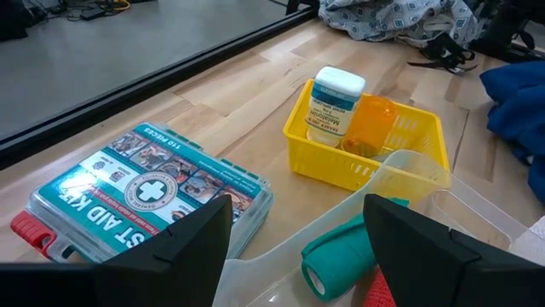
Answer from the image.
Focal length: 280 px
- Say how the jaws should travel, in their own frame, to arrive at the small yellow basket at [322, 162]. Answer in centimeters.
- right: 3.4cm / down: 4.0cm / forward: 14.8cm
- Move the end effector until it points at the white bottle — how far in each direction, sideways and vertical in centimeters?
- right: 5.1cm / up: 2.9cm
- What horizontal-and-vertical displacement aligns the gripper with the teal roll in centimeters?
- right: 3.6cm / down: 8.3cm
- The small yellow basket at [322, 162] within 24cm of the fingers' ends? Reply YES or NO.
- YES
